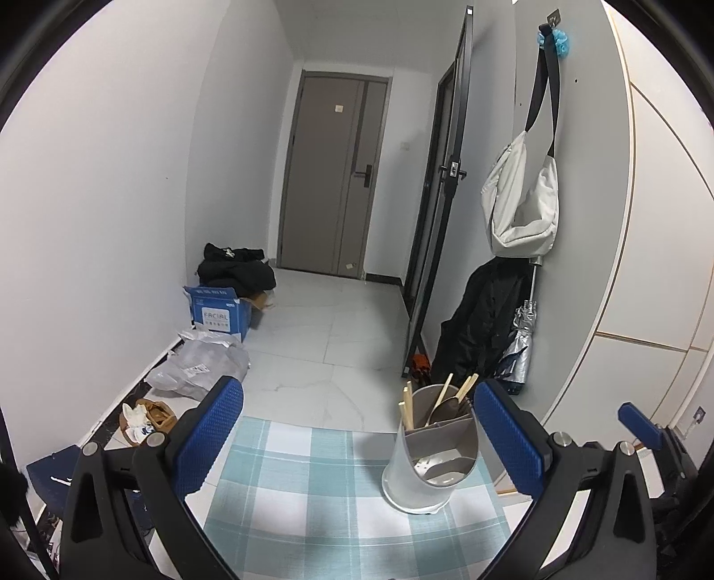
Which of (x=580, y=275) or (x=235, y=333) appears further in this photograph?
(x=235, y=333)

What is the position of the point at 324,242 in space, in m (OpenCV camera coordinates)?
(-0.298, -0.586, 2.569)

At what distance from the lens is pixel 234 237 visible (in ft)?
5.62

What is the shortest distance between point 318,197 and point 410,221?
2.879 ft

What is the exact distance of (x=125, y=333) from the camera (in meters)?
0.75

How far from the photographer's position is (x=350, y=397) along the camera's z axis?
1143mm

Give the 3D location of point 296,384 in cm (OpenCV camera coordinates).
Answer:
(-26.1, 35.3, 116.4)

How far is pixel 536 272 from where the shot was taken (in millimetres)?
566

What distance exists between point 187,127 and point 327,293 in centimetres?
160.5

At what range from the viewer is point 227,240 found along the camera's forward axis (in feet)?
5.26

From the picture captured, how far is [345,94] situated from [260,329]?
218.2cm

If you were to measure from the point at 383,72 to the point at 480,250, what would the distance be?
219.9 centimetres

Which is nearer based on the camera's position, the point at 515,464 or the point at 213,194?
the point at 515,464

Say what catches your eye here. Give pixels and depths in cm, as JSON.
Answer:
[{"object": "blue box", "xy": [219, 312], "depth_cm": 127.0}, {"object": "umbrella", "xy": [520, 344], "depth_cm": 53.5}, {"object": "blue-checked tablecloth", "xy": [313, 491], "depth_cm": 33.2}, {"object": "white bag", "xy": [522, 201], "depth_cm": 53.0}, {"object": "dark spoon", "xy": [442, 408], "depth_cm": 34.0}]

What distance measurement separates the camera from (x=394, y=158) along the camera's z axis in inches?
87.51

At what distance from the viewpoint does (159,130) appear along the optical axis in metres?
0.70

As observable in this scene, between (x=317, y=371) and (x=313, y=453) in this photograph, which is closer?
(x=313, y=453)

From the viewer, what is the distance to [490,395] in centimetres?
9.0
